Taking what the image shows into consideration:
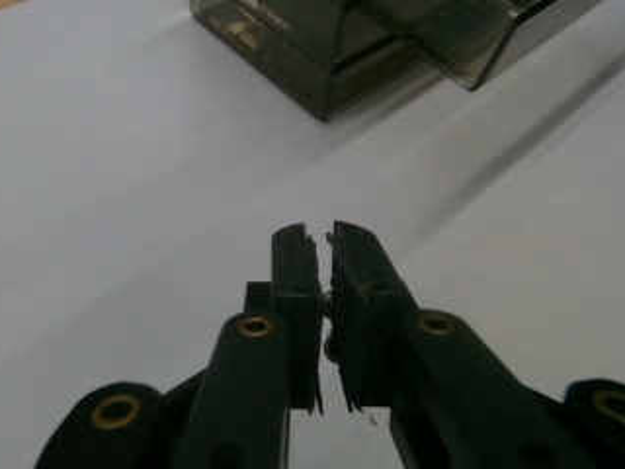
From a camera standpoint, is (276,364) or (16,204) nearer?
(276,364)

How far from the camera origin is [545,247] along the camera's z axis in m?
0.216

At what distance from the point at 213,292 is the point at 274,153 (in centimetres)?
8.6

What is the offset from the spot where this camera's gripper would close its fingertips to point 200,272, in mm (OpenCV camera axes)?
(-51, 11, 73)

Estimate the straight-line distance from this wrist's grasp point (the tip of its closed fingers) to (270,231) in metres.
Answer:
0.092

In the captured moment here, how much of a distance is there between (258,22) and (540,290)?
198 millimetres

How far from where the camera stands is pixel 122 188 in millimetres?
205

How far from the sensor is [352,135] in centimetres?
24.2

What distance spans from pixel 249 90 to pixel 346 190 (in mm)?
91

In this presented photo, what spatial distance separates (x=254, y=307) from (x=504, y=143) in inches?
8.53

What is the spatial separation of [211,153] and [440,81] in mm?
155

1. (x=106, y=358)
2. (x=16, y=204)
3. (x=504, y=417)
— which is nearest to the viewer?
(x=504, y=417)

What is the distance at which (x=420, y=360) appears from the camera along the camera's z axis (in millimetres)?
65

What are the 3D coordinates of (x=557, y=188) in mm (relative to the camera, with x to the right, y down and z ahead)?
(130, -25, 238)

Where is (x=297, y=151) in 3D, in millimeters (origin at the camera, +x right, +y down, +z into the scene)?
(-8, -45, 231)

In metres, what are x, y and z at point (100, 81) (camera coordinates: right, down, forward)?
(-0.128, -0.093, 0.243)

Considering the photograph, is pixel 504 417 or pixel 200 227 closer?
pixel 504 417

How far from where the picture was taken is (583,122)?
270mm

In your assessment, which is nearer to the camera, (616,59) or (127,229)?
(127,229)

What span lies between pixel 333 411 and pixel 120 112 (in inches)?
7.61

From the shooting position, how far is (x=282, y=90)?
0.836ft

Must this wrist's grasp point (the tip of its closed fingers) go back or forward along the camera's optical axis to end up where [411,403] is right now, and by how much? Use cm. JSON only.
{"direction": "back", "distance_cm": 4.1}

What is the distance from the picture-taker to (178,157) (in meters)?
0.219

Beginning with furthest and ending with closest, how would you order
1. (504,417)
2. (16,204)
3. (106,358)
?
(16,204) > (106,358) > (504,417)

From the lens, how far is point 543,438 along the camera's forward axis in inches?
2.00

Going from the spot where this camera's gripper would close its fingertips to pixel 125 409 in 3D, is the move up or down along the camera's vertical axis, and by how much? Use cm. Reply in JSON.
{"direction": "down", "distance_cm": 1.8}

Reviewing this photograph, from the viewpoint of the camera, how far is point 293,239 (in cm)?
9.9
